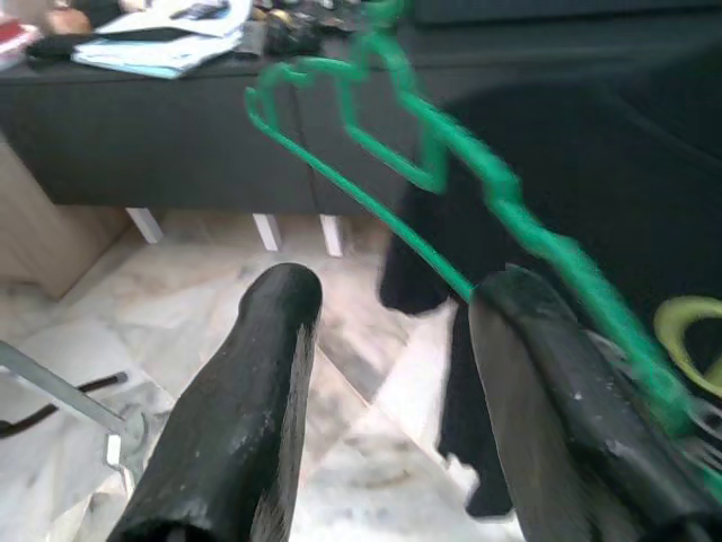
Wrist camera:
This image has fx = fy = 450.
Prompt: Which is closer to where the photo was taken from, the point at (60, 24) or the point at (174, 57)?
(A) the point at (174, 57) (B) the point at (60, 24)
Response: (A) the point at (174, 57)

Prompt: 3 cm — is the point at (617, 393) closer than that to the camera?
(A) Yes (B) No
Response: (B) No

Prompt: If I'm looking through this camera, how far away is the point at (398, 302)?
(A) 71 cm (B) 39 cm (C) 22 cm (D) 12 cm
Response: (B) 39 cm

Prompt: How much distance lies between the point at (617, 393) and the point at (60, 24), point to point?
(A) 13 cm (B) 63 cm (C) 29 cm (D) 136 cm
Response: (D) 136 cm

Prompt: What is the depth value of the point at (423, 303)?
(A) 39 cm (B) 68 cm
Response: (A) 39 cm

